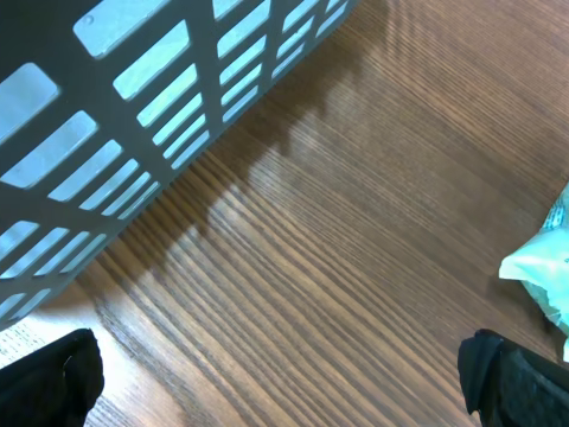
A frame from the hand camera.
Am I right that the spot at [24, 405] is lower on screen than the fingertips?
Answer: Yes.
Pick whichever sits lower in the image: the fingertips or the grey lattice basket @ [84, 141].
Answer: In the image, the fingertips appear lower than the grey lattice basket @ [84, 141].
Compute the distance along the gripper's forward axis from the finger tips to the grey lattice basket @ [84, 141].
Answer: Estimated 4.0 centimeters.
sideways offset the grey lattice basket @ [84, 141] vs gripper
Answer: It comes to 5.9 centimeters to the left.
